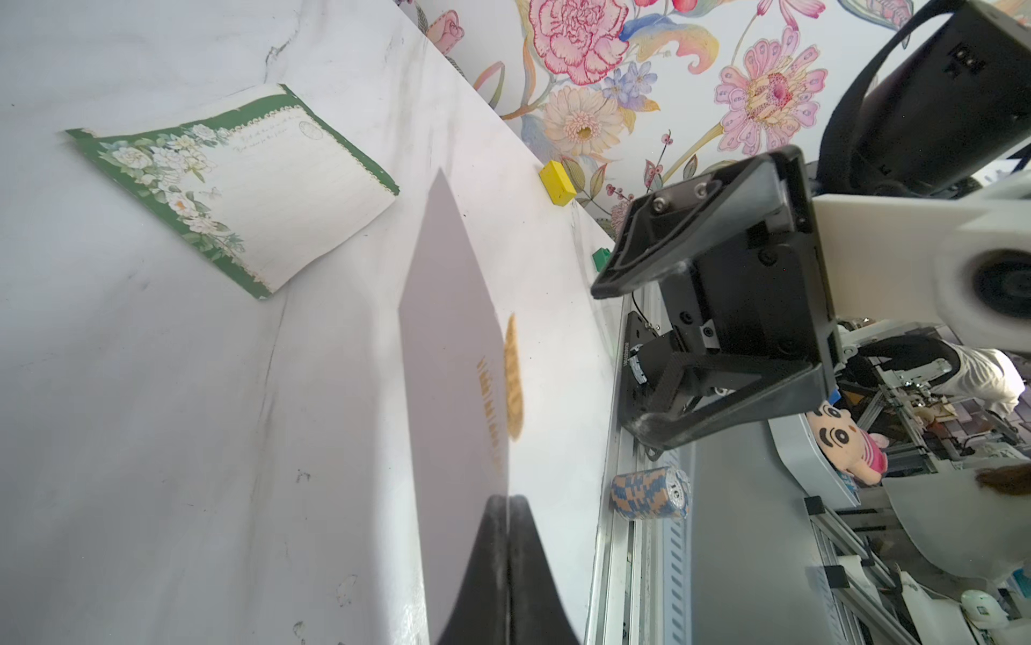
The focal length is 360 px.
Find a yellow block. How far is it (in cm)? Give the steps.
Pixel: (553, 173)
Edge pixels: (547, 164), (568, 203)
Span in pixels = sqrt((568 - 547)**2 + (203 - 164)**2) = 44 px
True span ~ 6.6 cm
Distance from the camera = focal length * true span / span in pixels = 360 * 6.6 / 44 = 54.0 cm
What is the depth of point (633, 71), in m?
0.569
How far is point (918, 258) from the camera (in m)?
0.135
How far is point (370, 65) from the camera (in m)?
0.432
